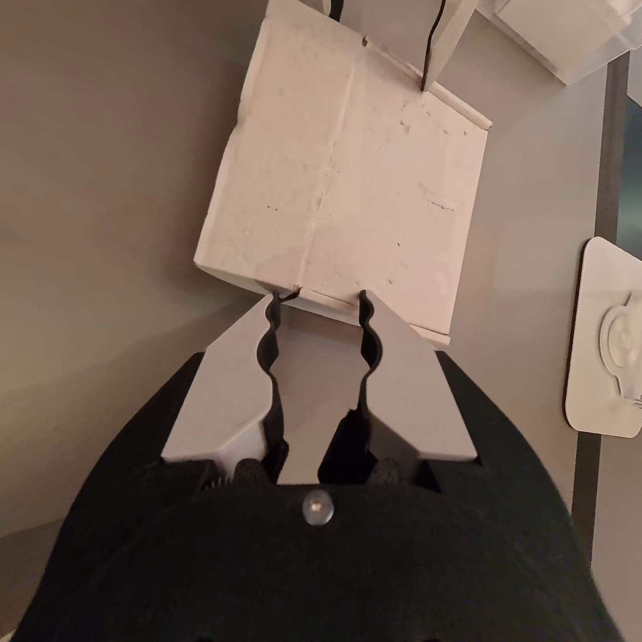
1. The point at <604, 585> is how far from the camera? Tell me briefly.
Estimated at 32.1cm.
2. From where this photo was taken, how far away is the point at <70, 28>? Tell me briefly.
It's roughly 14.8cm from the lens.
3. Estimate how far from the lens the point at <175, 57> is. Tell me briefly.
Somewhere near 16.6cm.
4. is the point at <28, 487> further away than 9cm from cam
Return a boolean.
true
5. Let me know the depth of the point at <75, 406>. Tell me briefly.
I'd say 14.7cm.
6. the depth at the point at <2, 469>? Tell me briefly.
Roughly 13.6cm from the viewpoint.
